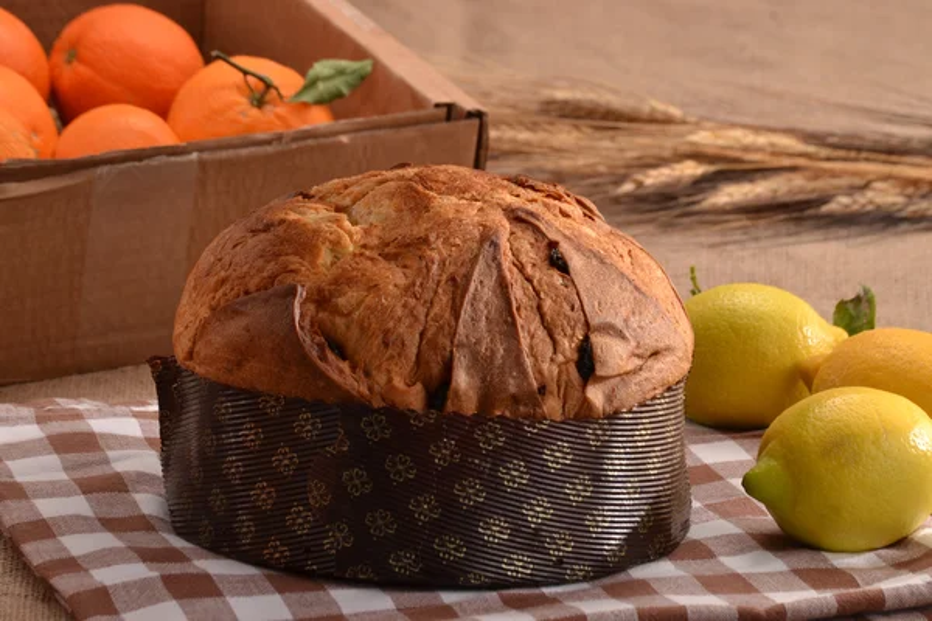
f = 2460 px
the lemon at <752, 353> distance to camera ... 1070 mm.
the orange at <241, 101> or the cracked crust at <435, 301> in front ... The cracked crust.
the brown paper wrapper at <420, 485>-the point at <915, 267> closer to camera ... The brown paper wrapper at <420, 485>.
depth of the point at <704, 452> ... 1062 mm.
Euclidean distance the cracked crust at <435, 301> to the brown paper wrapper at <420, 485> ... 68 mm.
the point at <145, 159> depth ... 1158 mm.
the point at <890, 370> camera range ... 1031 mm.
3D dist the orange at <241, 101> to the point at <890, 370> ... 379 mm.
